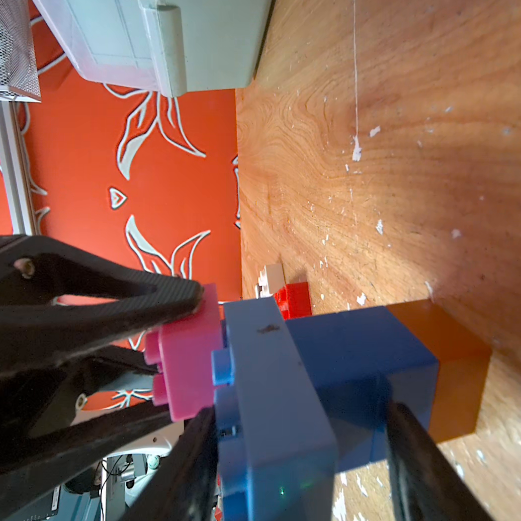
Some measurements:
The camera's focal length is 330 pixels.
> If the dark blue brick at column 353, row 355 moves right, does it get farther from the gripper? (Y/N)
Y.
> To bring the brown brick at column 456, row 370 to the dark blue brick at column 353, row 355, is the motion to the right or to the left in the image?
Left.
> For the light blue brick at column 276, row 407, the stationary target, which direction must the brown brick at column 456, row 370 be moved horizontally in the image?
Left.
